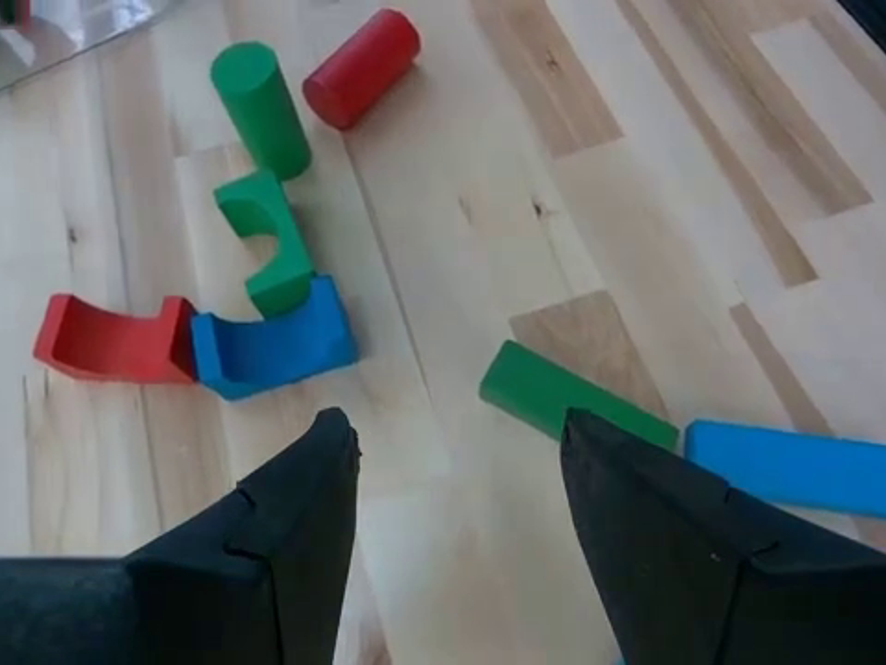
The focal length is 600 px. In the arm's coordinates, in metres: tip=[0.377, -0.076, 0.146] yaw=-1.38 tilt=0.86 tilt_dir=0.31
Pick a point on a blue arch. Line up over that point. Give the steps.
Blue arch: pixel (275, 342)
Where the gripper would land: (479, 559)
Offset right in the image ≈ -0.081 m
Offset up in the image ≈ 0.086 m
Image right, in the arm's axes = (cos(yaw), sin(yaw)) = (cos(-1.38), sin(-1.38)) = (0.190, -0.982)
Image up, in the arm's axes = (-sin(yaw), cos(yaw)) = (0.982, 0.190)
Move = offset right · image right + offset up · image up = -0.081 · (0.190, -0.982) + 0.086 · (0.982, 0.190) = (0.069, 0.096) m
Goal = tip + move = (0.377, -0.076) + (0.069, 0.096) = (0.446, 0.020) m
Length of the move = √(0.069² + 0.096²) = 0.118 m
Lined up before the move (within 0.02 m)? 0.118 ≥ 0.02, so no
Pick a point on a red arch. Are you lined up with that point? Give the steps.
Red arch: pixel (109, 342)
Where the gripper would land: (479, 559)
Offset right in the image ≈ -0.156 m
Offset up in the image ≈ 0.089 m
Image right, in the arm's axes = (cos(yaw), sin(yaw)) = (cos(-1.38), sin(-1.38)) = (0.190, -0.982)
Image up, in the arm's axes = (-sin(yaw), cos(yaw)) = (0.982, 0.190)
Move = offset right · image right + offset up · image up = -0.156 · (0.190, -0.982) + 0.089 · (0.982, 0.190) = (0.058, 0.170) m
Goal = tip + move = (0.377, -0.076) + (0.058, 0.170) = (0.435, 0.094) m
Length of the move = √(0.058² + 0.170²) = 0.180 m
Lined up (within 0.02 m)? 0.180 ≥ 0.02, so no
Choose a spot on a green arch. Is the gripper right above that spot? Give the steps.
Green arch: pixel (287, 237)
Where the gripper would land: (479, 559)
Offset right in the image ≈ -0.073 m
Offset up in the image ≈ 0.125 m
Image right, in the arm's axes = (cos(yaw), sin(yaw)) = (cos(-1.38), sin(-1.38)) = (0.190, -0.982)
Image up, in the arm's axes = (-sin(yaw), cos(yaw)) = (0.982, 0.190)
Move = offset right · image right + offset up · image up = -0.073 · (0.190, -0.982) + 0.125 · (0.982, 0.190) = (0.109, 0.095) m
Goal = tip + move = (0.377, -0.076) + (0.109, 0.095) = (0.486, 0.019) m
Length of the move = √(0.109² + 0.095²) = 0.145 m
Lined up (within 0.02 m)? 0.145 ≥ 0.02, so no
